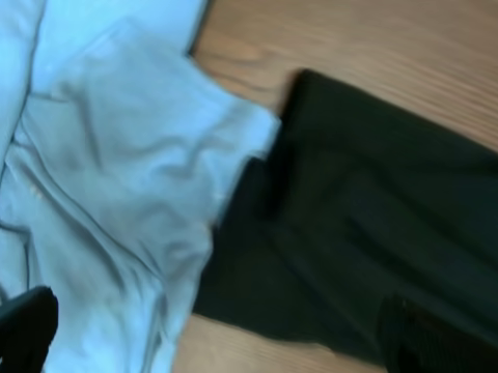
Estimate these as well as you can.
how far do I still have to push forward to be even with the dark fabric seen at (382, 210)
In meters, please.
0.139 meters
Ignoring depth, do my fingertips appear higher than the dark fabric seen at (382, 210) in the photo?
No
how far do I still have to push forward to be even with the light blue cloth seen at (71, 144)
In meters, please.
0.127 meters
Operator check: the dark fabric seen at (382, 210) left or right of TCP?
Right
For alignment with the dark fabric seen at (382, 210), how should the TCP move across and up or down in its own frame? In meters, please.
0.118 meters to the right and 0.049 meters down
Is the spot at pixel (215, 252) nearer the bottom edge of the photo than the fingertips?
No
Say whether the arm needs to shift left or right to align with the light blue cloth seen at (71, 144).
Left
